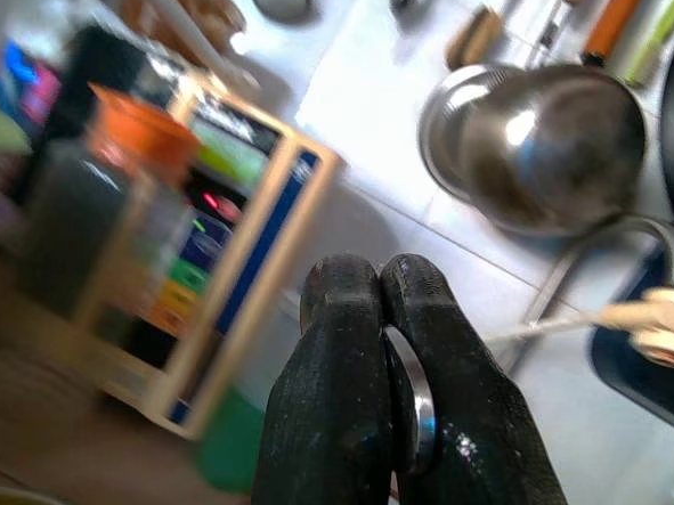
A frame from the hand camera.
Q1. Distance of pixel 286,393 from the lens, in centimetres? Answer in a sentence.
A1. The range from the camera to pixel 286,393 is 6.3 centimeters.

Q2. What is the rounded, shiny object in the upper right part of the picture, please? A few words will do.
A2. A metal bowl or pot

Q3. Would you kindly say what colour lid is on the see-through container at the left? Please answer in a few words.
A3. An orange lid

Q4. Where along the depth axis is pixel 664,10, counting from the camera, in centimetres? Answer in a sentence.
A4. Measured from the camera, pixel 664,10 is 51.3 centimeters away.

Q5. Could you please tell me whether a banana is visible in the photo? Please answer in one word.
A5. No

